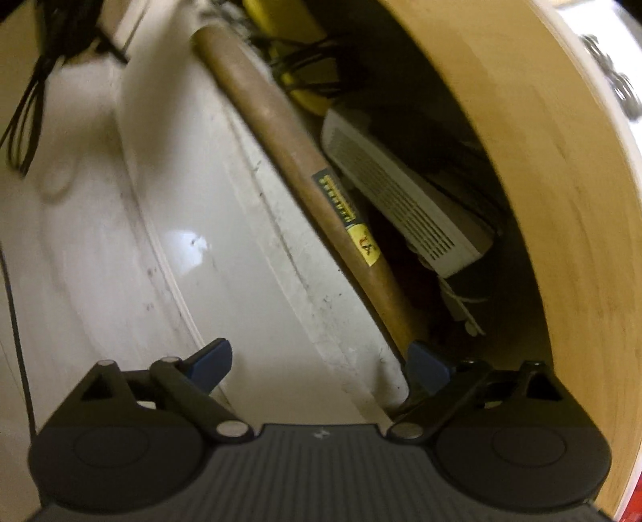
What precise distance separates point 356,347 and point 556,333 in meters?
0.12

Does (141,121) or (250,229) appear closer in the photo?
(250,229)

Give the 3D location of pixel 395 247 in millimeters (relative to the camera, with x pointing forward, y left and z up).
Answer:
(212, -54, 18)

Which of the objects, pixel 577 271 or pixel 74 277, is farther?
pixel 74 277

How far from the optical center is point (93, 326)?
0.22 meters

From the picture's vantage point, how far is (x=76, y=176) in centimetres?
23.6

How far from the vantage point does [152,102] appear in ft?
0.62

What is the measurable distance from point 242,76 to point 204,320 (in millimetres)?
184

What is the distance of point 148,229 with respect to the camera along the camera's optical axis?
0.936 ft

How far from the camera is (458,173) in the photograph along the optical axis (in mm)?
200

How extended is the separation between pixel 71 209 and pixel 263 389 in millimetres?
270

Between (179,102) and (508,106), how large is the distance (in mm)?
195

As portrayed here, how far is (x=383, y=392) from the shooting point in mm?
191

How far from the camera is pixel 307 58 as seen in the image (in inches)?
7.29

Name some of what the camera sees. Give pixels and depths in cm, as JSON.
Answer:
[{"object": "wooden handle", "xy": [305, 169], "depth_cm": 16.8}, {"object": "white vented box", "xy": [401, 197], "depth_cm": 18.7}, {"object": "open drawer", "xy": [462, 193], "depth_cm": 18.8}]

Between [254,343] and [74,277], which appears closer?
[254,343]

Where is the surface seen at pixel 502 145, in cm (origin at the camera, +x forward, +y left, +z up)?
(7.7, -5.9, 4.1)

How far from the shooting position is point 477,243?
0.16 m
